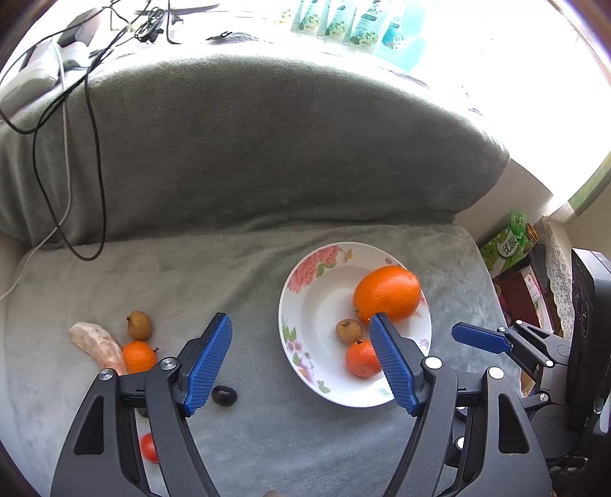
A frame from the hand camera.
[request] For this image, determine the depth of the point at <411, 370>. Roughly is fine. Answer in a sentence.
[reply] The point at <411, 370> lies at roughly 7 centimeters from the camera.
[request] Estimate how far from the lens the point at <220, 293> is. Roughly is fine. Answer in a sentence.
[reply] Seen from the camera, the point at <220, 293> lies at a depth of 23 centimeters.
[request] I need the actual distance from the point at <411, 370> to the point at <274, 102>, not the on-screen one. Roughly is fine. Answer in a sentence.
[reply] The distance separating the point at <411, 370> and the point at <274, 102> is roughly 20 centimeters.
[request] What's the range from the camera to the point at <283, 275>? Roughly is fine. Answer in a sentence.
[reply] Relative to the camera, the point at <283, 275> sits at a depth of 26 centimeters.
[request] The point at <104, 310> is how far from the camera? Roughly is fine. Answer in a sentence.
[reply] From the viewpoint of this photo, the point at <104, 310> is 18 centimeters away.
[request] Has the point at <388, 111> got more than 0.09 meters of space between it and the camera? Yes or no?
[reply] yes
